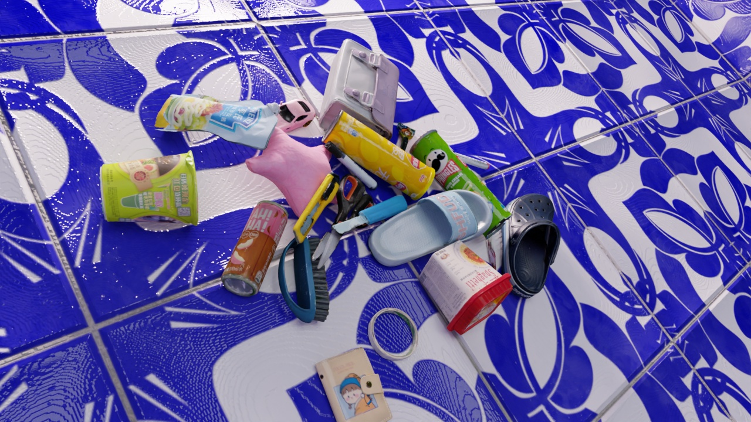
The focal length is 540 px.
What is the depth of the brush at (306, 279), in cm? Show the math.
Edges: (295, 237), (307, 322)
Actual span across the line of sight ≈ 13.2 cm
Span in the image = √((307 - 295)² + (322 - 237)²) = 86 px
Depth = focal length · actual span / span in the image = 540 · 13.2 / 86 = 82.9 cm
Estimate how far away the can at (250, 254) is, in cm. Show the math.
Edges: (275, 202), (235, 294)
Actual span across the line of sight ≈ 15.3 cm
Span in the image = √((275 - 235)² + (294 - 202)²) = 100 px
Depth = focal length · actual span / span in the image = 540 · 15.3 / 100 = 82.6 cm
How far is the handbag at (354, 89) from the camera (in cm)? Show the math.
Edges: (345, 39), (334, 123)
Actual span across the line of sight ≈ 17.1 cm
Span in the image = √((345 - 334)² + (123 - 39)²) = 85 px
Depth = focal length · actual span / span in the image = 540 · 17.1 / 85 = 108.6 cm
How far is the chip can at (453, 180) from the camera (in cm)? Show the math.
Edges: (419, 137), (499, 224)
Actual span across the line of sight ≈ 23.3 cm
Span in the image = √((499 - 419)² + (224 - 137)²) = 118 px
Depth = focal length · actual span / span in the image = 540 · 23.3 / 118 = 106.6 cm
